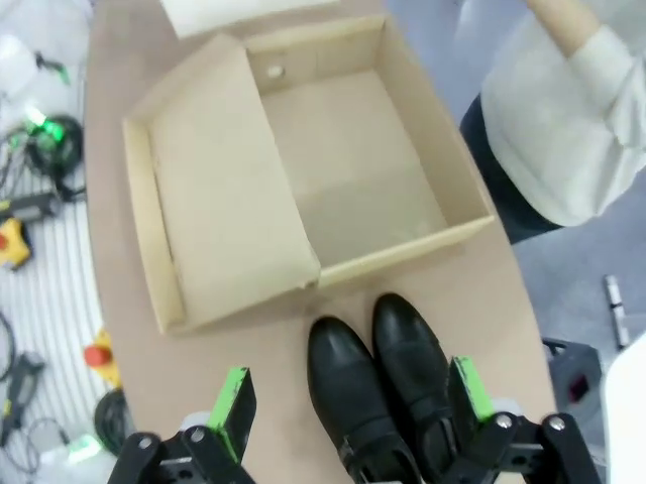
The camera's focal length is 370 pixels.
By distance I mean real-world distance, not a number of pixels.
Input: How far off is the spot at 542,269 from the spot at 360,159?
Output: About 1309 mm
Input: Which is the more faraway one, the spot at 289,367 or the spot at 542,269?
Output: The spot at 542,269
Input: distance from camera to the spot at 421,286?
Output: About 484 mm
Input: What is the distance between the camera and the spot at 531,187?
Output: About 559 mm
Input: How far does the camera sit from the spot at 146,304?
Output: About 462 mm
